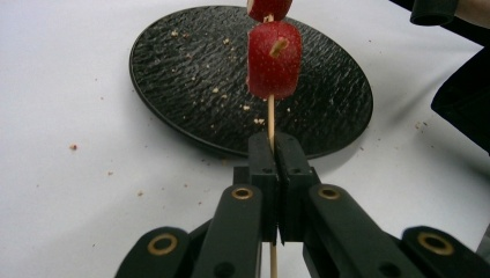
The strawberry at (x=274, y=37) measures 0.8 in across.
